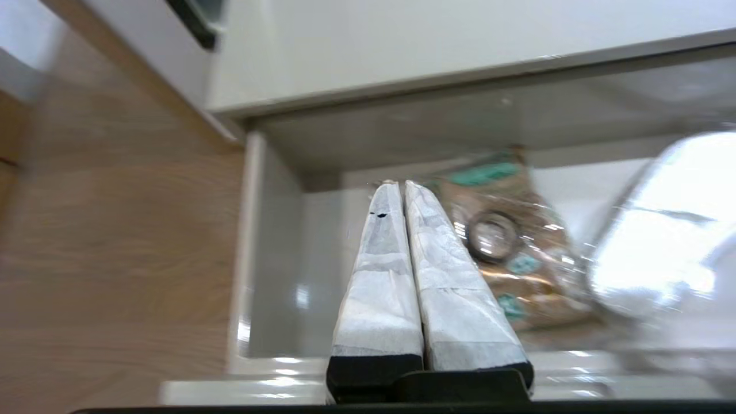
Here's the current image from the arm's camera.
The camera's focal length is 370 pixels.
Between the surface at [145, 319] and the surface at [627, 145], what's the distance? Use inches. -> It comes to 46.1 in.
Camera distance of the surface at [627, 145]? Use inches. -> Maybe 20.1 in.
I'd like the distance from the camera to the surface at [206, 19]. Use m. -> It's 0.718 m away.
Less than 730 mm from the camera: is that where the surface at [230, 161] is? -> no
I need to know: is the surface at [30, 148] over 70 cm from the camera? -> yes
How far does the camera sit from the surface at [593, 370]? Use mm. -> That's 293 mm.
